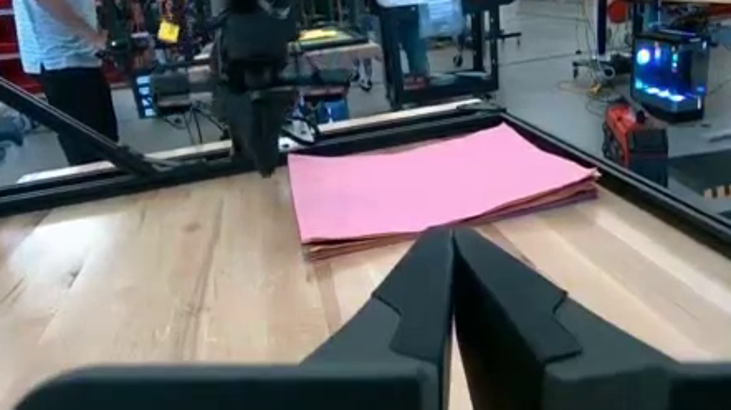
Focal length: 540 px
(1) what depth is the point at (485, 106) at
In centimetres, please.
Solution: That's 84.5 centimetres.
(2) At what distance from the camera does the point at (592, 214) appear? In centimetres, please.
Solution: It's about 50.9 centimetres away.
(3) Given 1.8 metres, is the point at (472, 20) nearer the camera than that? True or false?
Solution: false
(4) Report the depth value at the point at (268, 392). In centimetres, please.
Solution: About 3.5 centimetres.
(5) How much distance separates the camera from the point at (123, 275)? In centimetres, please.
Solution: Estimated at 52.1 centimetres.
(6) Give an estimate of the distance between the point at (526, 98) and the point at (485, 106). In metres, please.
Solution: I get 3.514 metres.
